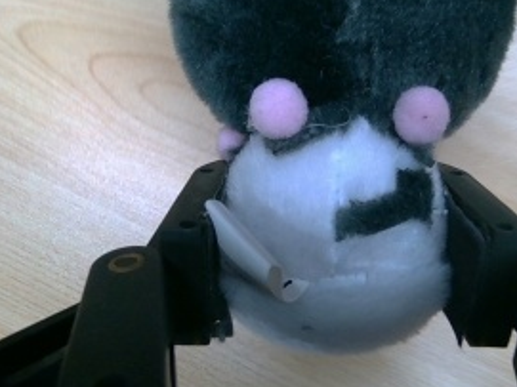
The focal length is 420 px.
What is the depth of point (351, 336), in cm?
7.5
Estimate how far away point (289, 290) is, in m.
0.07
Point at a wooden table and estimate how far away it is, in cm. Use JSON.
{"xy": [6, 140], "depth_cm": 15.5}
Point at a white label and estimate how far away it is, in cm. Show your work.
Location: (254, 256)
Edges: (211, 219), (296, 298)
Apparent span = sqrt((296 - 211)^2 + (298 - 219)^2) = 116 px
Actual span: about 2.2 cm
Depth = focal length * actual span / apparent span = 420 * 2.2 / 116 = 8.0 cm
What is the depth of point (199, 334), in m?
0.08
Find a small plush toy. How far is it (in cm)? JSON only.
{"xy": [348, 27], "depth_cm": 6.6}
